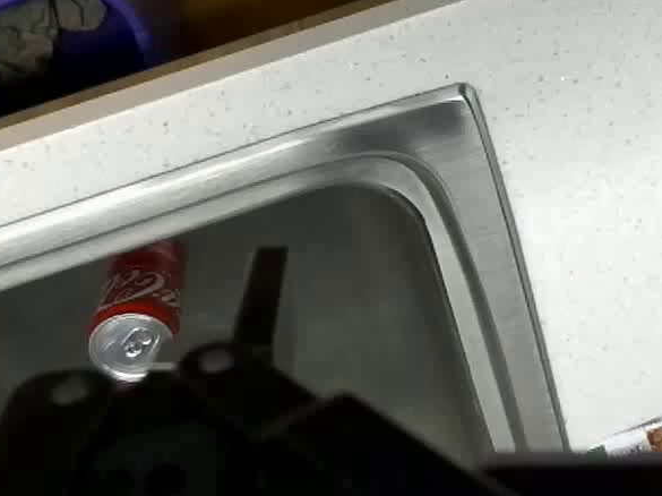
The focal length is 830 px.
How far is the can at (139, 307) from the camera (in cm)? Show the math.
True span ≈ 5.3 cm
Opposite edges: (101, 295), (179, 321)
Apparent span = √((179 - 101)² + (321 - 295)²) = 82 px
Depth = focal length · true span / apparent span = 830 · 5.3 / 82 = 53.6 cm
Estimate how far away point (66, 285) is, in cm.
61.9
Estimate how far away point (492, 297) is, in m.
0.509
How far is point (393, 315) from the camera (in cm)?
66.6
